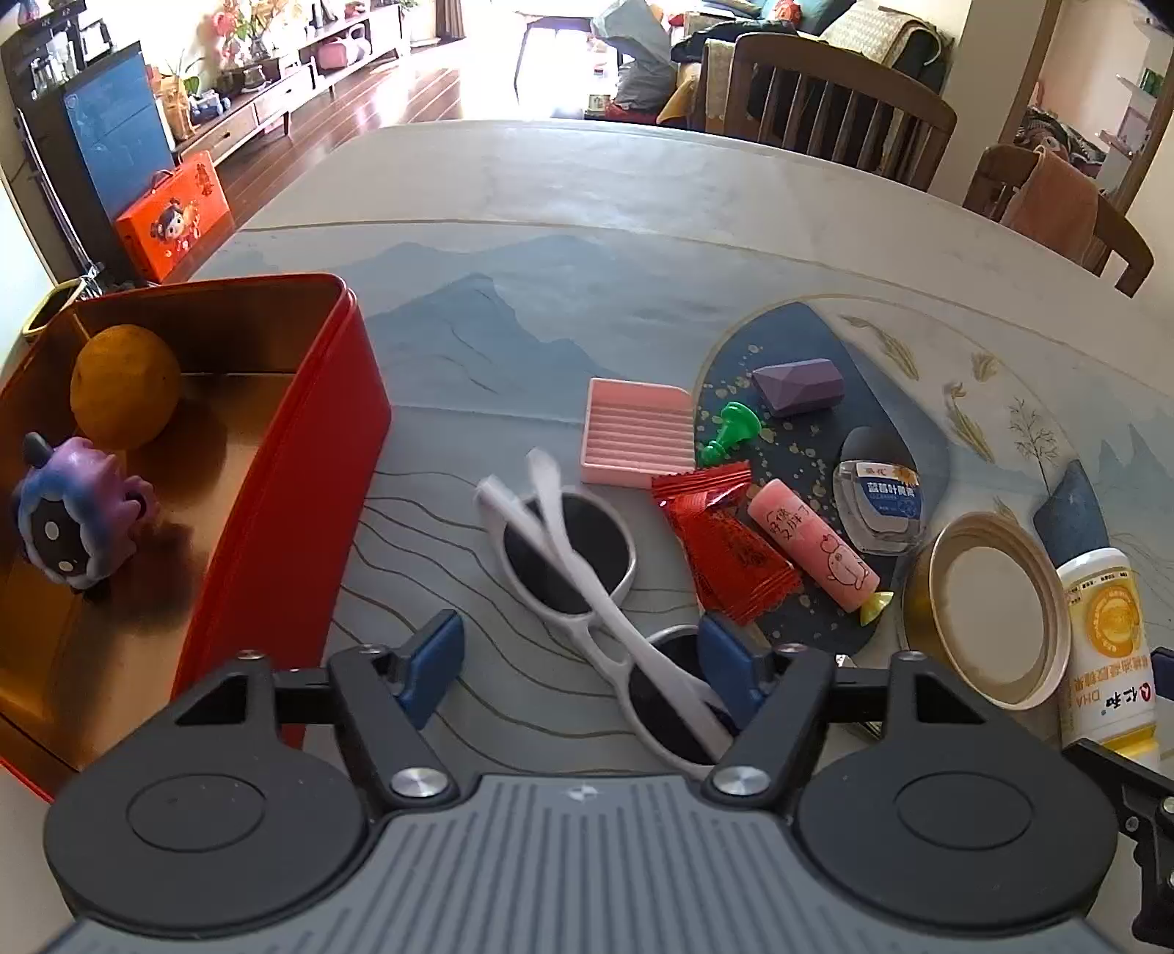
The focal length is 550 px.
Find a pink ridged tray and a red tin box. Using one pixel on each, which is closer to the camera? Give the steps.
Pink ridged tray: pixel (639, 434), depth ≈ 20.1 cm
Red tin box: pixel (294, 470), depth ≈ 13.6 cm
Depths: 13.6 < 20.1
Closer: red tin box
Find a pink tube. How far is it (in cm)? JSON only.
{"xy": [811, 551], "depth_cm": 17.1}
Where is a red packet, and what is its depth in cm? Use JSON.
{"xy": [734, 551], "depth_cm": 16.5}
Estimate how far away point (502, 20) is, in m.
3.145
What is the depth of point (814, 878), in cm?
4.0
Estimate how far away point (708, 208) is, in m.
0.307
